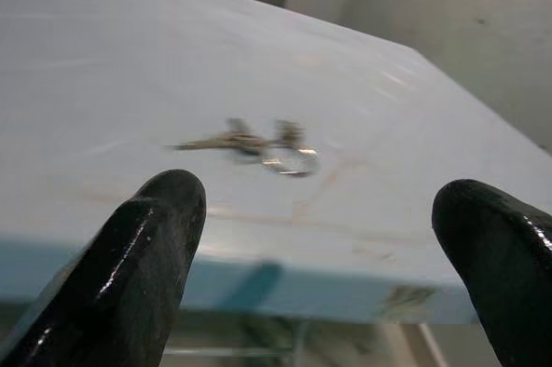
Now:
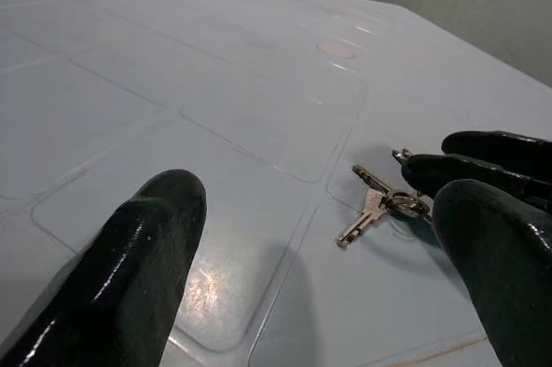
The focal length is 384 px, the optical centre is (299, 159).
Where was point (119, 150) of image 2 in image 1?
[99, 81]
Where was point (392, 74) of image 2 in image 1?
[357, 88]
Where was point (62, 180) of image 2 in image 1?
[52, 85]
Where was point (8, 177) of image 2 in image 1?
[20, 77]
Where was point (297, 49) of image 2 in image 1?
[282, 57]
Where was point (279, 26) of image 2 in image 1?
[278, 41]
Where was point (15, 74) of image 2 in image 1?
[51, 30]
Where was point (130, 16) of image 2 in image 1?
[155, 13]
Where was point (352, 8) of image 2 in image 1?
[362, 42]
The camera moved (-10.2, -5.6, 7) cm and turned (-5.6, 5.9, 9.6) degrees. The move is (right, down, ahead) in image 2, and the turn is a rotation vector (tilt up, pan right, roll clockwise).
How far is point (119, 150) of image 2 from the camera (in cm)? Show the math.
Same point in image 1: (99, 81)
Lens distortion: small
With the camera's turn undone = (99, 81) rotated by (5.6, -5.9, -9.6) degrees = (26, 76)
Parallax in x = 26 − 119 = -93 px
Pixels from centre = 26 − 299 = -273 px
Depth = (focal length × move right − pixels from centre × move ahead) / parallax = (384 × (-10.2) − (-273) × 7) / (-93) = (-3916.8 − (-1911)) / (-93) = -2005.8 / (-93) = 21.6 cm
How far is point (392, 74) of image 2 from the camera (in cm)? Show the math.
Same point in image 1: (357, 88)
Lens distortion: small
With the camera's turn undone = (357, 88) rotated by (5.6, -5.9, -9.6) degrees = (302, 44)
Parallax in x = 302 − 392 = -90 px
Pixels from centre = 302 − 299 = 3 px
Depth = (focal length × move right − pixels from centre × move ahead) / parallax = (384 × (-10.2) − 3 × 7) / (-90) = (-3916.8 − 21) / (-90) = -3937.8 / (-90) = 43.8 cm
